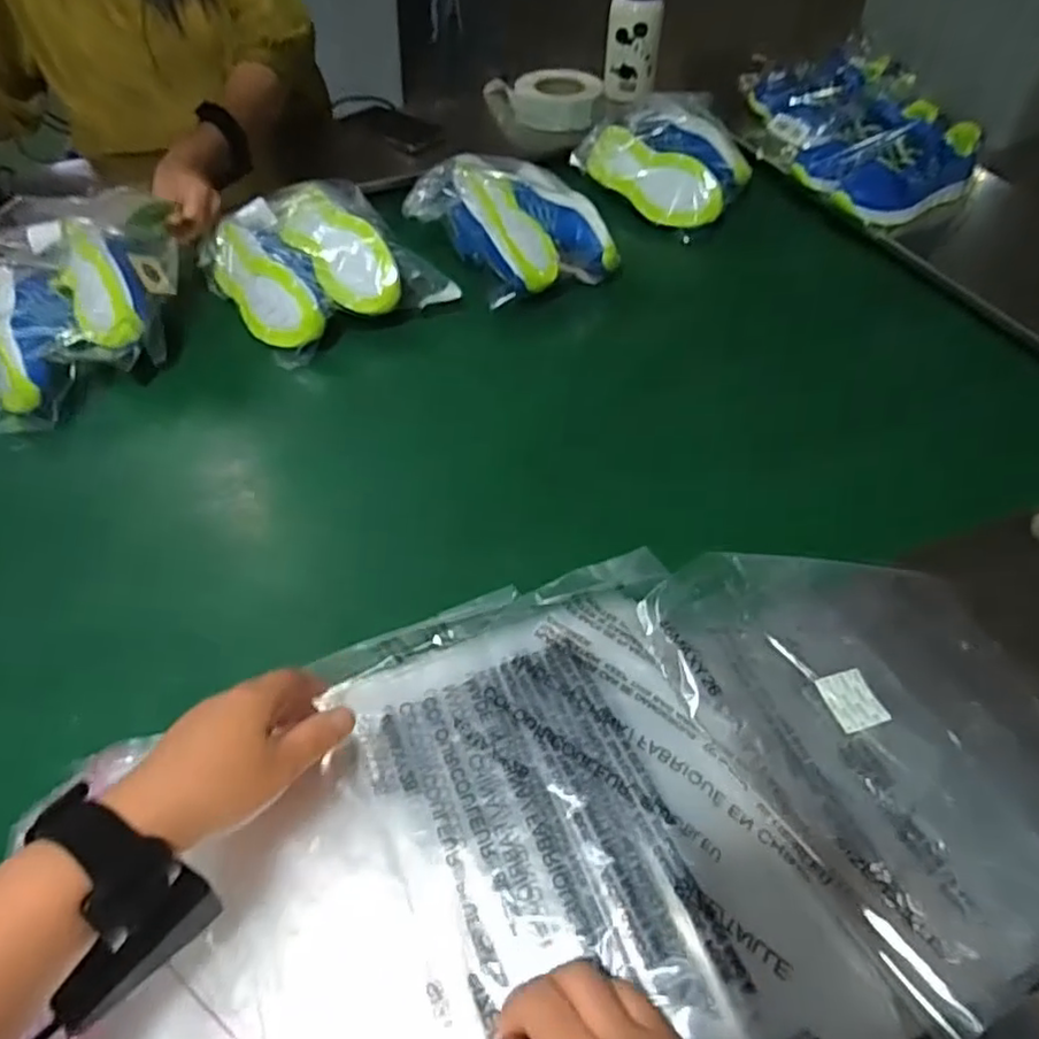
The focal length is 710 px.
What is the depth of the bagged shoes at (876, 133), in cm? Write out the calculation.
Edges: (756, 66), (955, 200)
True size ~ 33.4 cm
Apparent size = sqrt((955 - 756)**2 + (200 - 66)**2) = 240 px
Distance = focal length * true size / apparent size = 710 * 33.4 / 240 = 98.8 cm
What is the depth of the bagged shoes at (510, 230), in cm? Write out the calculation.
Edges: (467, 154), (592, 285)
True size ~ 21.5 cm
Apparent size = sqrt((592 - 467)**2 + (285 - 154)**2) = 181 px
Distance = focal length * true size / apparent size = 710 * 21.5 / 181 = 84.3 cm
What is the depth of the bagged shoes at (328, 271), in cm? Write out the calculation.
Edges: (200, 251), (460, 299)
True size ~ 29.8 cm
Apparent size = sqrt((460 - 200)**2 + (299 - 251)**2) = 264 px
Distance = focal length * true size / apparent size = 710 * 29.8 / 264 = 80.1 cm
